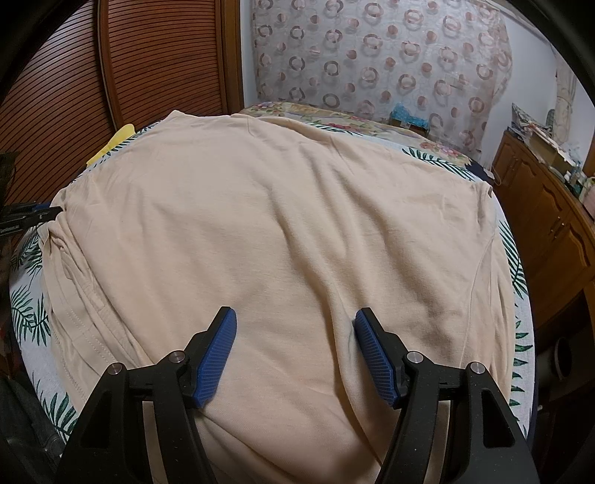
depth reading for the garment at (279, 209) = 16 cm
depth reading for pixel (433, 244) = 14 cm
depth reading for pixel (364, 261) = 14 cm
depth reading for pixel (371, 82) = 137 cm
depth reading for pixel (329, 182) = 18 cm
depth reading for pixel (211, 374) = 8 cm
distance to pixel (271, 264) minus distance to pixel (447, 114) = -114 cm
